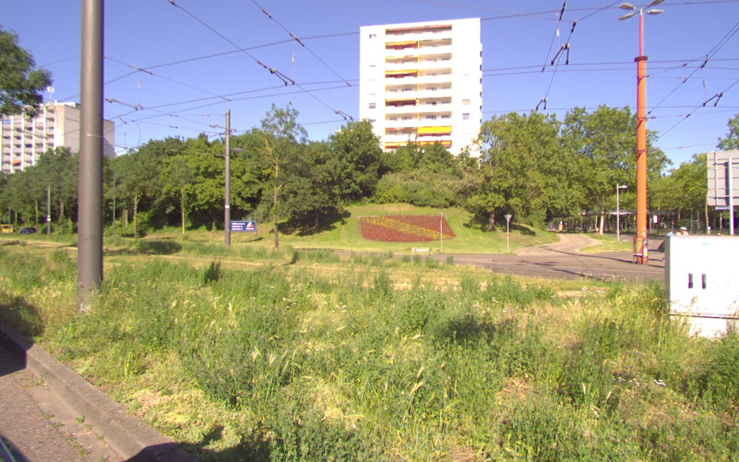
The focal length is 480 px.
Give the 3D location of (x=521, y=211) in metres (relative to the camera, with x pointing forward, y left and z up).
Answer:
(48.93, -15.82, 1.97)

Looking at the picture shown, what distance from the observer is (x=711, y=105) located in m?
14.3

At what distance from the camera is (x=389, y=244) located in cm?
4194

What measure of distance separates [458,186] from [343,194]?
1306cm

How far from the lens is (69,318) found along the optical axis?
6732 millimetres

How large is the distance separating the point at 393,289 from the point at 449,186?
154 ft

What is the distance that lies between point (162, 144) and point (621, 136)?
64418 mm

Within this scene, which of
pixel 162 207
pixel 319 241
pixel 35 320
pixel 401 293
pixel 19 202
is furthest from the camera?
pixel 19 202

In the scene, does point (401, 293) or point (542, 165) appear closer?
point (401, 293)

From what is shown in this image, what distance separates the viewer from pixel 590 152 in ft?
252

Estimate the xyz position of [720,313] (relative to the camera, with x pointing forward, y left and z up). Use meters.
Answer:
(6.28, -4.73, -1.08)

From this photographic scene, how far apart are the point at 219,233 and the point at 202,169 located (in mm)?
8009

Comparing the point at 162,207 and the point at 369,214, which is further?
the point at 162,207

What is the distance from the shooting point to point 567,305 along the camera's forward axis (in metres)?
9.06

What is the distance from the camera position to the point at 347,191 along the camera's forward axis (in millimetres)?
53178

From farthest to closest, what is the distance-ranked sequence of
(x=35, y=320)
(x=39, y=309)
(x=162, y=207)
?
(x=162, y=207) > (x=39, y=309) > (x=35, y=320)

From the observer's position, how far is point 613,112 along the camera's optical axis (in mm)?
66893

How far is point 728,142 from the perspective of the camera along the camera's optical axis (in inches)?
2037

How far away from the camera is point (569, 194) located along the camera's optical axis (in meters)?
68.5

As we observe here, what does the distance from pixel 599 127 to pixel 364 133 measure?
39.1m

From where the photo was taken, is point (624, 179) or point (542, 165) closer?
point (624, 179)

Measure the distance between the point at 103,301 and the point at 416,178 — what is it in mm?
50652

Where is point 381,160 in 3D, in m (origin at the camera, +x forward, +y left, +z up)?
(57.50, -1.53, 8.32)
